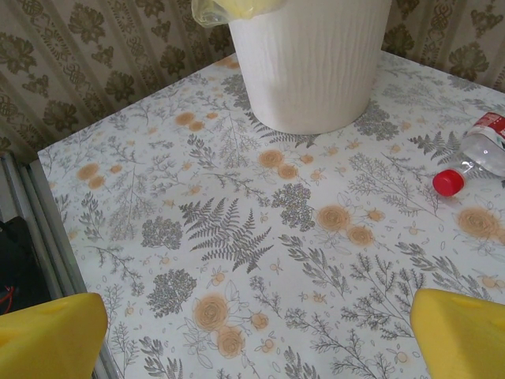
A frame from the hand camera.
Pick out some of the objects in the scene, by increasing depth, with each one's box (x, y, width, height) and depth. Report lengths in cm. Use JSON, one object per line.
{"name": "plastic bottle", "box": [432, 113, 73, 84], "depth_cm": 40.0}
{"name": "white trash bin", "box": [230, 0, 161, 134], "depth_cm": 41.6}

